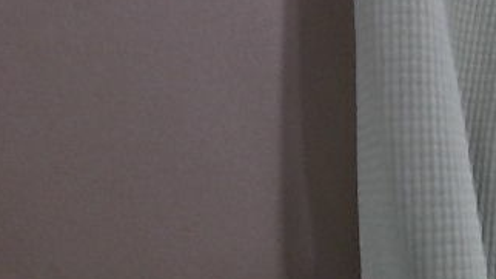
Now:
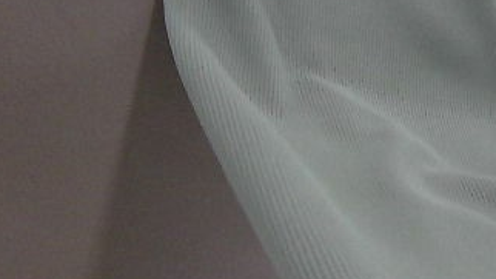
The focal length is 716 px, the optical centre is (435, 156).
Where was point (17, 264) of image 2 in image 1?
out of view
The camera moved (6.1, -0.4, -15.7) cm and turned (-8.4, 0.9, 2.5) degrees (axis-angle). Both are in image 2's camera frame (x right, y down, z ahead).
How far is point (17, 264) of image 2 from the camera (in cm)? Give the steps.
In image 1: out of view, so can't triangulate
Depth by eye ≈ 29.4 cm
